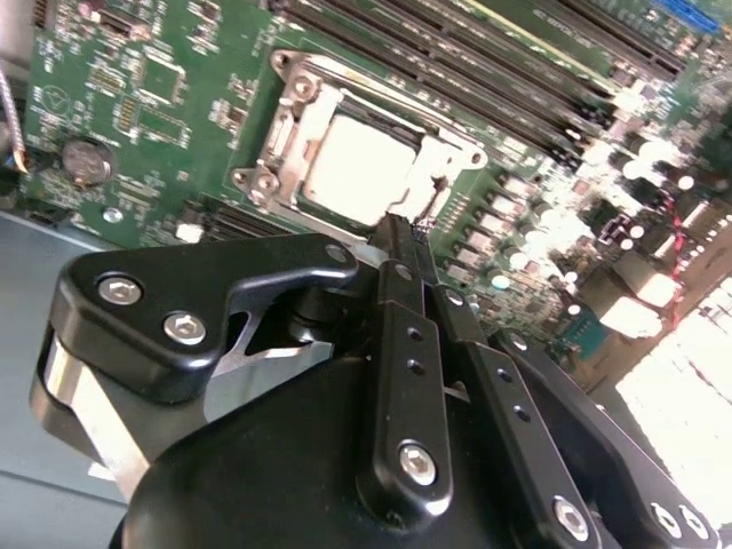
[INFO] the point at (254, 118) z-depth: 19.9cm.
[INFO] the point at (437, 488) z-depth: 6.2cm.
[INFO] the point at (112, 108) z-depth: 19.8cm.
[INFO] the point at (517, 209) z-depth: 22.0cm.
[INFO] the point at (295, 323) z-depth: 10.9cm.
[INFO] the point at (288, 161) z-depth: 20.2cm.
